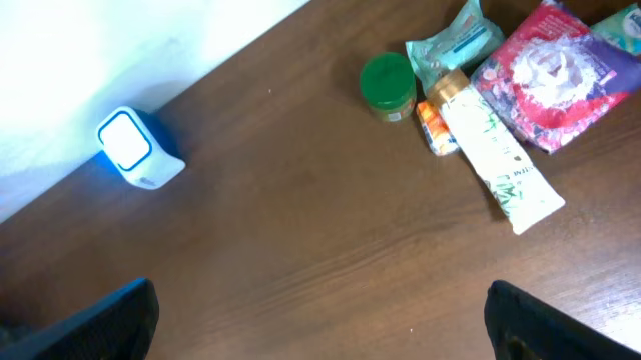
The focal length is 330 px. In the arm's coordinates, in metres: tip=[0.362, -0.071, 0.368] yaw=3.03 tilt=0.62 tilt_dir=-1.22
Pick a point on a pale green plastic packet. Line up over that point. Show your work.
Pale green plastic packet: at (464, 44)
Where the gripper would land: (403, 235)
Offset right in the picture ≈ 0.086 m
Offset up in the picture ≈ 0.246 m
Picture right, in the arm's axes = (cos(yaw), sin(yaw)) = (cos(3.03), sin(3.03)) = (-0.994, 0.111)
Picture up, in the arm's axes = (-sin(yaw), cos(yaw)) = (-0.111, -0.994)
Move = offset right * picture right + offset up * picture up = 0.086 * (-0.994, 0.111) + 0.246 * (-0.111, -0.994) = (-0.113, -0.235) m
Target = tip + move = (0.362, -0.071) + (-0.113, -0.235) = (0.249, -0.306) m
Length of the move = sqrt((-0.113)^2 + (-0.235)^2) = 0.261 m
Lined up to begin with (within 0.02 m)? 0.261 >= 0.02, so no
